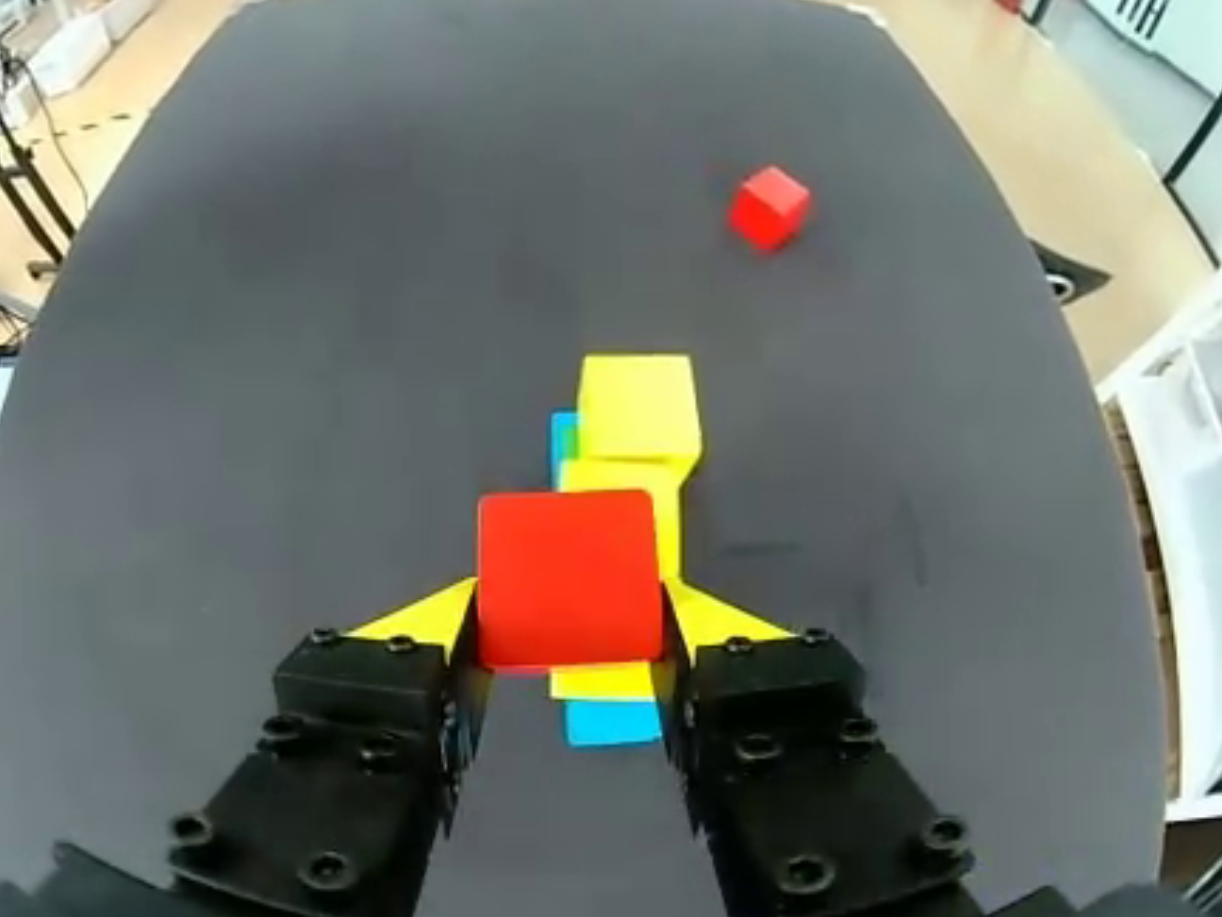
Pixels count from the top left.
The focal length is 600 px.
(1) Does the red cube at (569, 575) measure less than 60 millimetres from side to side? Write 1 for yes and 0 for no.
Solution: 1
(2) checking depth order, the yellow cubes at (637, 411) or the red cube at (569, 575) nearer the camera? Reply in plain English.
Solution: Going with the red cube.
